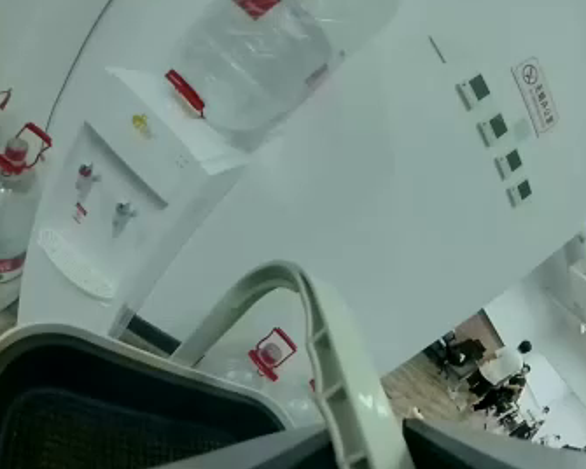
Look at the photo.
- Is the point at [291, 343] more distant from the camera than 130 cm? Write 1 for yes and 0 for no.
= 0
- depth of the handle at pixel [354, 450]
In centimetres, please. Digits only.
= 5.5
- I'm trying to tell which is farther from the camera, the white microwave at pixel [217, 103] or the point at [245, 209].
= no white microwave in view
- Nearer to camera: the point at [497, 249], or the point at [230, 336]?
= point at [497, 249]
